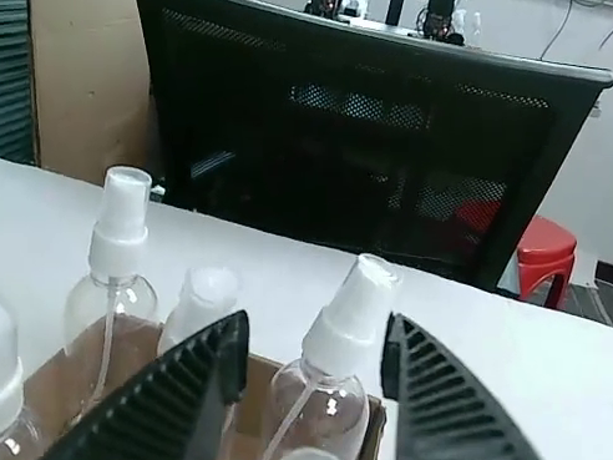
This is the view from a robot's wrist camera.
(1) Camera-wise, the surface at column 485, row 158 or the surface at column 436, row 327, which is closer?
Solution: surface at column 436, row 327
(2) I need the depth offset of the surface at column 609, row 140 relative to the surface at column 254, row 273, please. (Unit: mm)
Solution: 1509
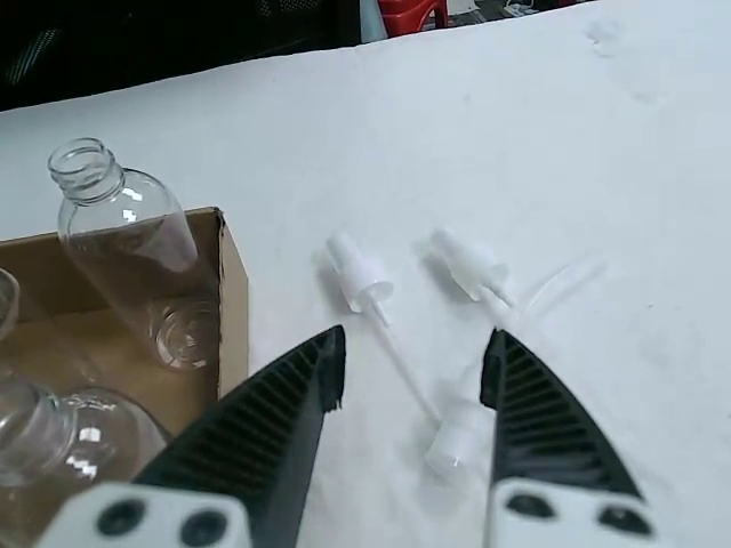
(3) Camera-wise, the surface at column 170, row 323 or the surface at column 229, row 217, which is closer?
Solution: surface at column 170, row 323
(4) I need the depth offset of the surface at column 382, row 208 relative to the surface at column 256, row 305, please. (Unit: mm)
Solution: 45
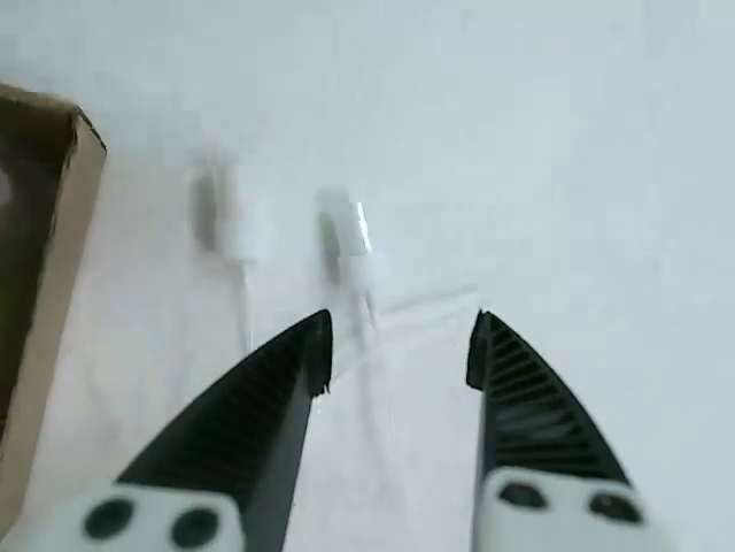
(5) Camera-wise, the surface at column 609, row 283 or the surface at column 192, row 521, which is closer?
Solution: surface at column 192, row 521
(6) I need the depth offset of the surface at column 515, row 32 relative to the surface at column 219, row 236, please. (Unit: mm)
Solution: 78
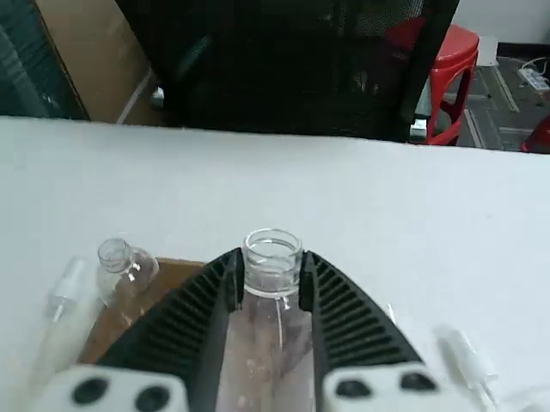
(7) Camera-wise, the surface at column 534, row 195 or the surface at column 516, row 359, which is closer?
Solution: surface at column 516, row 359
(8) I need the depth offset of the surface at column 290, row 79 relative to the surface at column 382, row 352, please. (Unit: mm)
Solution: 541
